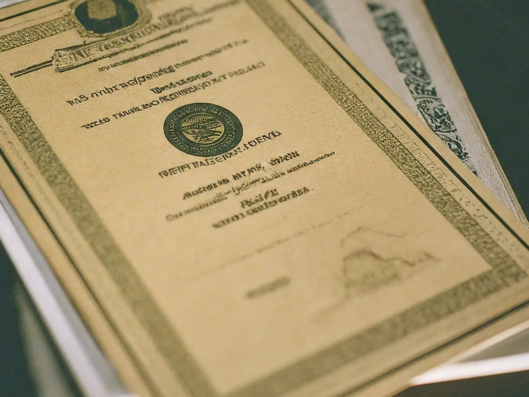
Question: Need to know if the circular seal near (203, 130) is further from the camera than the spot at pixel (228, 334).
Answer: yes

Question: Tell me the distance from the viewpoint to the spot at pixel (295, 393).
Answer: Close to 45.6 cm.

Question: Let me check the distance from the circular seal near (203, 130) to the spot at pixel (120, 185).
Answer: ~5.7 cm

